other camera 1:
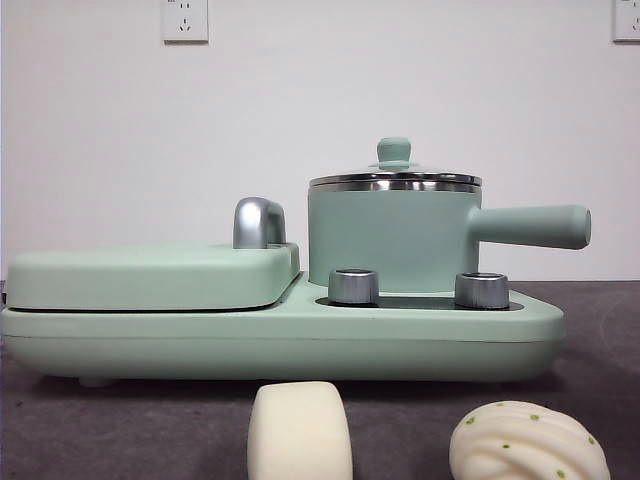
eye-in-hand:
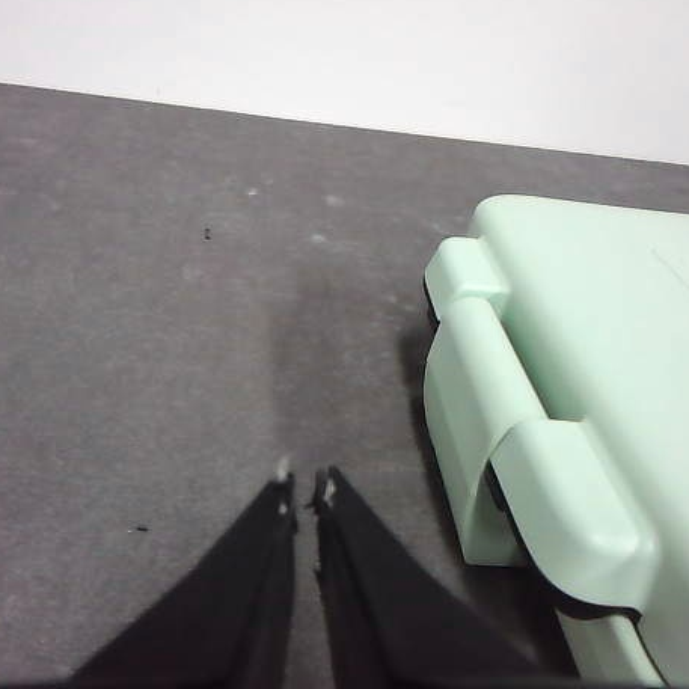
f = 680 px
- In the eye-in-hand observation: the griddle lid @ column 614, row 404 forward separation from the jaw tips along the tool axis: 8.3 centimetres
